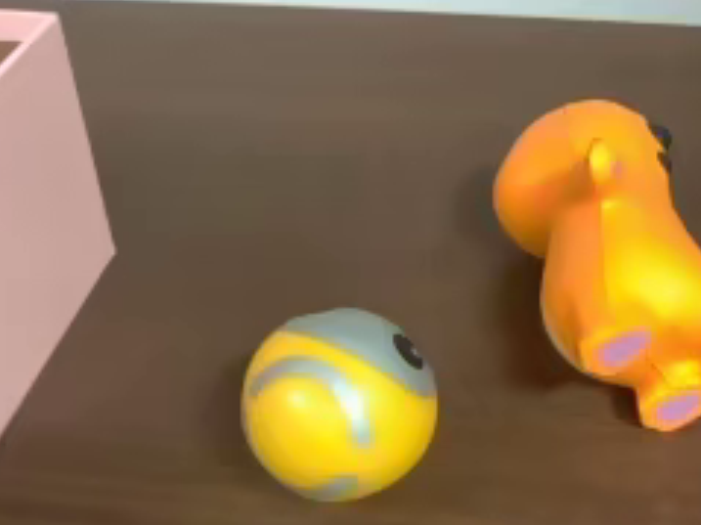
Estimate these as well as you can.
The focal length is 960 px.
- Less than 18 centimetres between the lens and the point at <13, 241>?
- no
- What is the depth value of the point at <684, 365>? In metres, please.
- 0.306 metres or so.
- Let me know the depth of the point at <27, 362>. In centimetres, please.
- Approximately 34.4 centimetres.
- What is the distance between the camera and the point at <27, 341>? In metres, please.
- 0.343 metres or so.
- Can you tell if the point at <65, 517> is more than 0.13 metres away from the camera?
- yes
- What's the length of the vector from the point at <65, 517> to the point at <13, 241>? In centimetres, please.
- Straight line: 9.4 centimetres.
